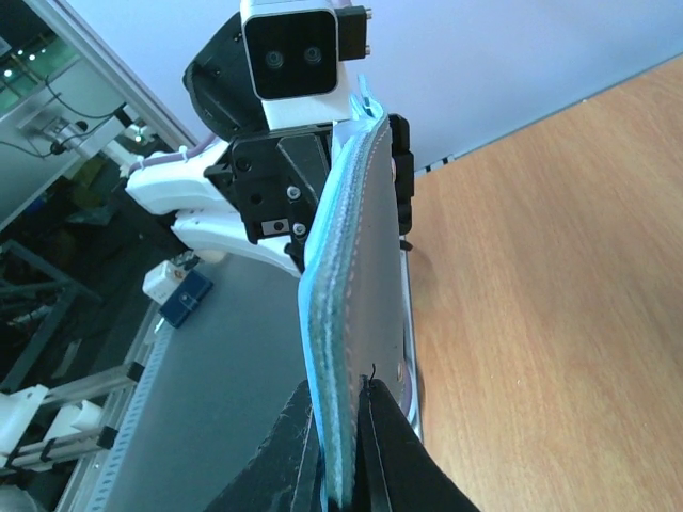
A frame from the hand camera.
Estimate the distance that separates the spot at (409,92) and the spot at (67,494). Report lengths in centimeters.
80.7 cm
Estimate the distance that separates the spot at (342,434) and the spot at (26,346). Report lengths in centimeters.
395.6 cm
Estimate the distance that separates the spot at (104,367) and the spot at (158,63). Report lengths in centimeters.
270.8 cm
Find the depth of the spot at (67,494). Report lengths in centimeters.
63.2 cm
